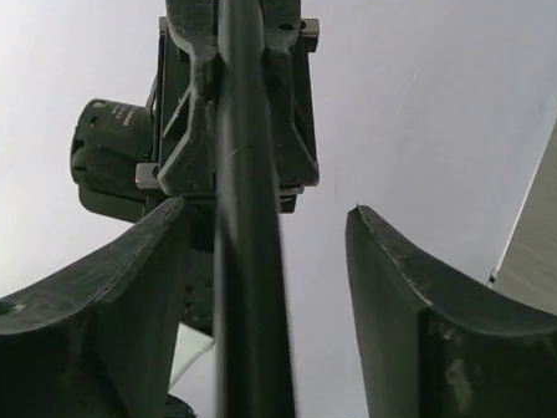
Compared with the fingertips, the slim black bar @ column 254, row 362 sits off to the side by 1 mm left.
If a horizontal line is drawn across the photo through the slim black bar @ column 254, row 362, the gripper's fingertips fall above it.
